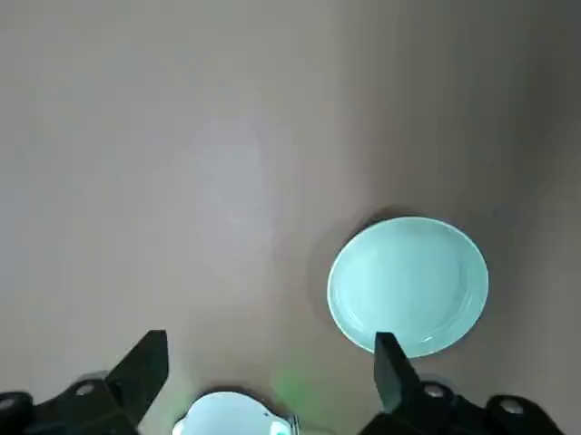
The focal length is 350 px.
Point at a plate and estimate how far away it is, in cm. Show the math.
Location: (408, 278)
Opposite edges: (329, 275), (486, 297)
Span in the image = sqrt((486 - 329)**2 + (297 - 275)**2) = 159 px
Actual span ~ 19.5 cm
Depth = focal length * actual span / span in the image = 350 * 19.5 / 159 = 42.9 cm
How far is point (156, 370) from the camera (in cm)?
13.0
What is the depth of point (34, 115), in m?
0.43
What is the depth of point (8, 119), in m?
0.43
